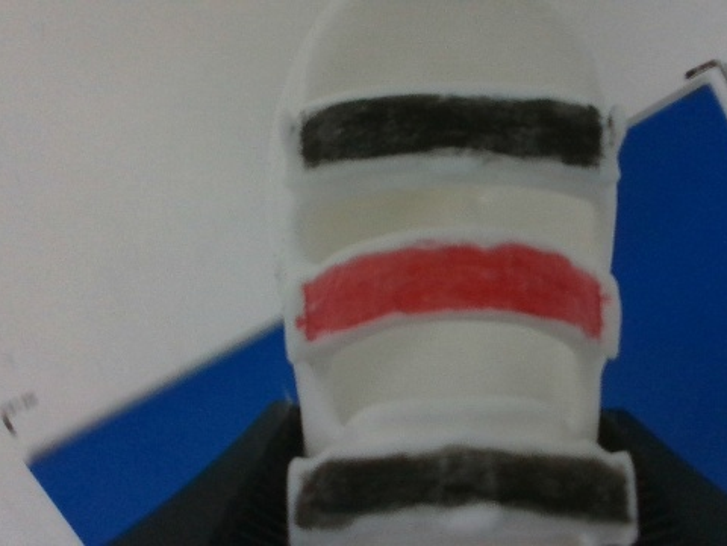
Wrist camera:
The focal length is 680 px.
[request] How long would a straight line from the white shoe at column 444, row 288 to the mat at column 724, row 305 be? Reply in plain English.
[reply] I get 10.7 centimeters.
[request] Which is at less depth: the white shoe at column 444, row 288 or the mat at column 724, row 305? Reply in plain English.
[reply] The white shoe, it seems.
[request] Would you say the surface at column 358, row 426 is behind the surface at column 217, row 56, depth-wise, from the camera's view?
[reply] no
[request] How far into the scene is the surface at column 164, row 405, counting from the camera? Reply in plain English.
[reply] Approximately 18.5 centimeters.
